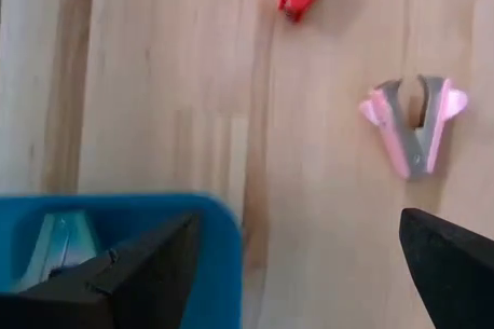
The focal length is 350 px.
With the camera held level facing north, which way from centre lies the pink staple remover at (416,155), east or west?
east
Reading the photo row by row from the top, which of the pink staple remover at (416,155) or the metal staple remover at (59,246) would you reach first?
the pink staple remover
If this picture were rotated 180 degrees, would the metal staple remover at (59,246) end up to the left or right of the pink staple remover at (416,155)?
right
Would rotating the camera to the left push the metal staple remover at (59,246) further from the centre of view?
no
